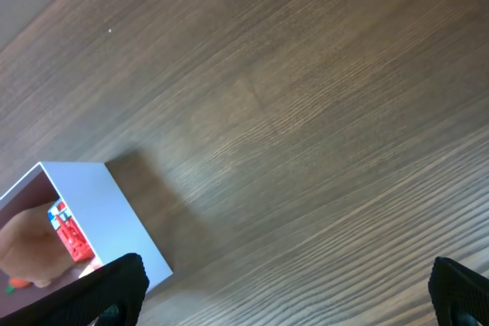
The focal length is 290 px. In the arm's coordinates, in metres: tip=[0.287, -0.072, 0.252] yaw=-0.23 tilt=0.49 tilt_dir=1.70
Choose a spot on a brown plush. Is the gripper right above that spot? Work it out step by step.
Brown plush: pixel (34, 257)
Where the gripper would land: (328, 198)
Offset right in the picture ~ -0.353 m
Offset up in the picture ~ -0.076 m
Picture right, in the arm's axes = (cos(yaw), sin(yaw)) = (cos(-0.23), sin(-0.23)) = (0.974, -0.228)
Picture up, in the arm's axes = (-sin(yaw), cos(yaw)) = (0.228, 0.974)
Move = offset right * picture right + offset up * picture up = -0.353 * (0.974, -0.228) + (-0.076) * (0.228, 0.974) = (-0.361, 0.006) m
New position = tip + move = (0.287, -0.072) + (-0.361, 0.006) = (-0.074, -0.066) m
Distance to move = sqrt((-0.361)**2 + 0.006**2) = 0.361 m
Lined up (within 0.02 m)? 0.361 >= 0.02, so no
